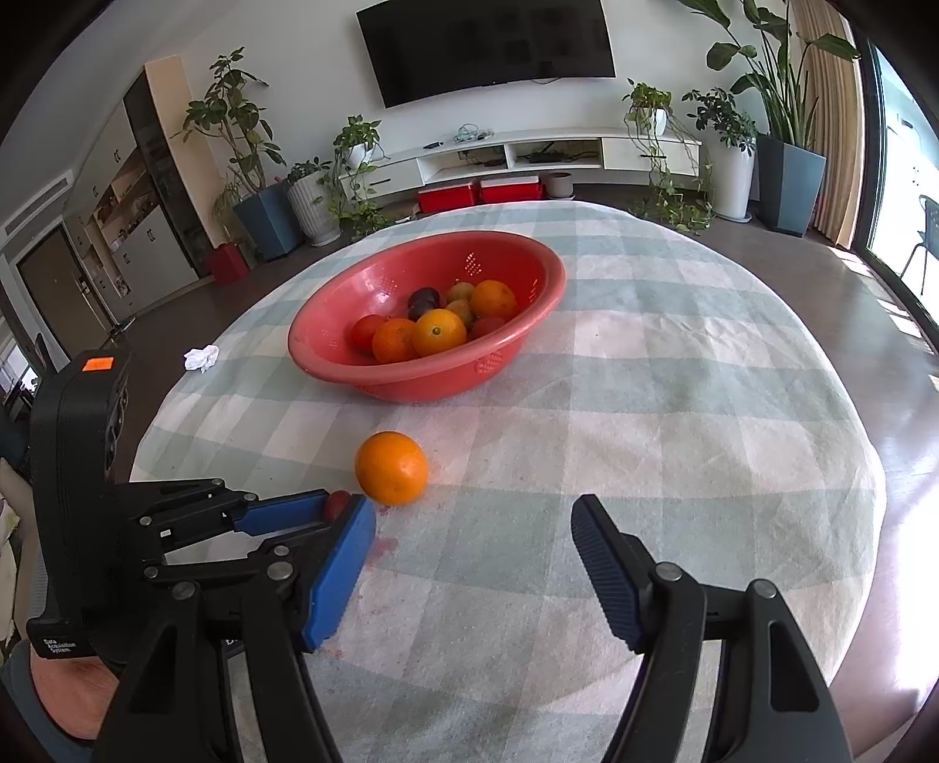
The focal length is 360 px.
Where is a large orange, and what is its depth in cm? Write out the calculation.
Position in the image: (389, 459)
Edges: (374, 434), (408, 501)
Size in pixels = √((408 - 374)² + (501 - 434)²) = 75 px
Actual size ≈ 3.8 cm
Distance from the camera = focal length · actual size / size in pixels = 360 · 3.8 / 75 = 18.2 cm
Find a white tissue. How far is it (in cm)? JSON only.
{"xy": [197, 358], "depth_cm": 34.1}
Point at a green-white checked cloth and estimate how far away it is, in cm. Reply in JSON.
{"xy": [673, 393], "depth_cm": 19.8}
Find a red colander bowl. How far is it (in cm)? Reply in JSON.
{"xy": [380, 284], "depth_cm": 30.2}
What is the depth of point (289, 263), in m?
2.070
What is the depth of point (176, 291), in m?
2.660
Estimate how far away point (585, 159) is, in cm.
154.5
